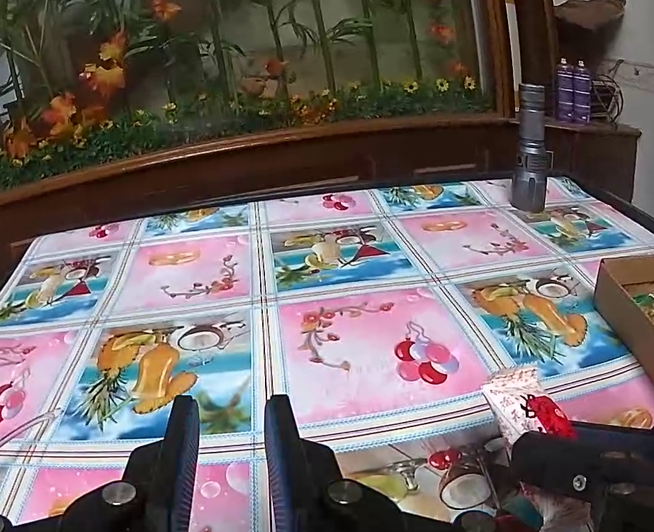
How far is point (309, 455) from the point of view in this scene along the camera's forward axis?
92 mm

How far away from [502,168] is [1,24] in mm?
1690

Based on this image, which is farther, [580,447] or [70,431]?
[70,431]

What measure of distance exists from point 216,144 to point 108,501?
3.892ft

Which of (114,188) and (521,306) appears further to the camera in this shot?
(114,188)

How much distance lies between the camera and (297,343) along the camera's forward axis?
0.297 metres

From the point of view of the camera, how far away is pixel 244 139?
1.175 meters

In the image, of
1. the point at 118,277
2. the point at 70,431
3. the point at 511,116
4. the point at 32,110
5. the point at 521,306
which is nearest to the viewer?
the point at 70,431

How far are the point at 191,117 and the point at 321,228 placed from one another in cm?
90.3

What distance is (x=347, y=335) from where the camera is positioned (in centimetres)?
30.0

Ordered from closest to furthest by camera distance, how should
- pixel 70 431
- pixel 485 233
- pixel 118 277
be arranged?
pixel 70 431 → pixel 118 277 → pixel 485 233

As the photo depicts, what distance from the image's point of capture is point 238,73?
1.181m

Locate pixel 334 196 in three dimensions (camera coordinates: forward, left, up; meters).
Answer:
(0.546, -0.011, 0.087)

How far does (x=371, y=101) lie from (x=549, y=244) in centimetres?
100.5

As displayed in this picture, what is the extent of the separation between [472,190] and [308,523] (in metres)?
0.549

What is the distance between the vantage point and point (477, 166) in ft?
4.585

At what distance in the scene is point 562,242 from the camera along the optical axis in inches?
16.62

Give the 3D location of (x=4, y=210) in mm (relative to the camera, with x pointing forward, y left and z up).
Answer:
(1023, 935, 184)

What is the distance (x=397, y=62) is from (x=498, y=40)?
1.232ft

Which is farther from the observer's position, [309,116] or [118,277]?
[309,116]

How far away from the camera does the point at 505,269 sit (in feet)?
1.227

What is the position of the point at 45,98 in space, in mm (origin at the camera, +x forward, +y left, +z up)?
(1014, 790, 516)

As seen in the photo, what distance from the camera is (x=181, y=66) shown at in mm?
1119
